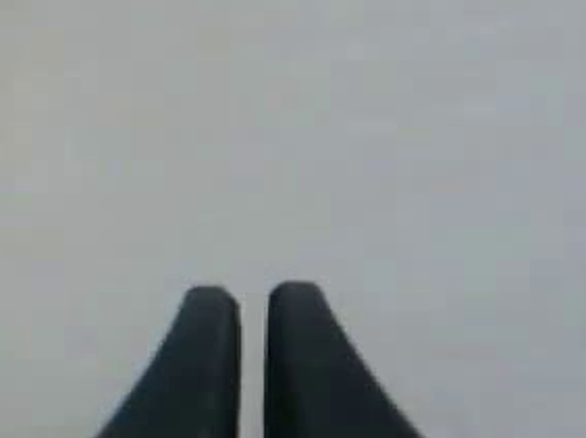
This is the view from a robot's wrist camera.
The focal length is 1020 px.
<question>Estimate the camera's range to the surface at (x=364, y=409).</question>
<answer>90 mm.</answer>
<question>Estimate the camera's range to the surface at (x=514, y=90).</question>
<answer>445 mm.</answer>
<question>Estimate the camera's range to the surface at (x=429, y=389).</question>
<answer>374 mm.</answer>
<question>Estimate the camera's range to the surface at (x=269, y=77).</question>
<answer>455 mm.</answer>
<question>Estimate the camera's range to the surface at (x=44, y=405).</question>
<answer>377 mm.</answer>
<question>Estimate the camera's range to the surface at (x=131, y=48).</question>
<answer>468 mm.</answer>
